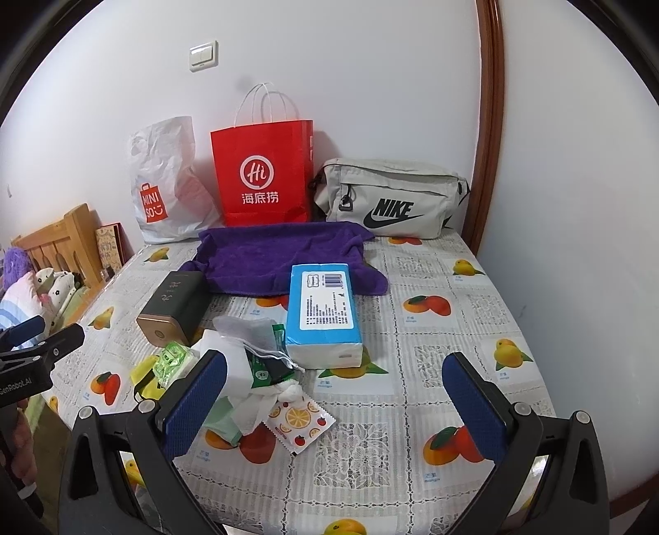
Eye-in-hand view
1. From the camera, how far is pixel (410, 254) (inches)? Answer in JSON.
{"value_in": 21.5}
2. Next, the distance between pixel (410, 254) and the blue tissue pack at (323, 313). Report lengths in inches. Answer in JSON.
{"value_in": 12.3}
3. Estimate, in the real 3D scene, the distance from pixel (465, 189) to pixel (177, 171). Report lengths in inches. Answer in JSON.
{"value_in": 30.6}
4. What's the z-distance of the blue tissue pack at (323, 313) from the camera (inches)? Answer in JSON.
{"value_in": 12.3}
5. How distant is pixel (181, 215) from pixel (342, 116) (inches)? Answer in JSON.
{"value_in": 19.0}
